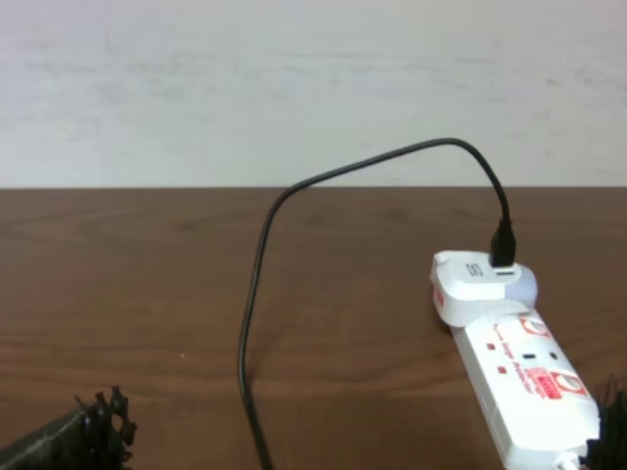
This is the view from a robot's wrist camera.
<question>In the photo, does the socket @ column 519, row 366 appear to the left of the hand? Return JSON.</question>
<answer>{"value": false}</answer>
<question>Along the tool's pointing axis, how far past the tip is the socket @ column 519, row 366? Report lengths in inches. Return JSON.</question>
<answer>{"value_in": 7.3}</answer>
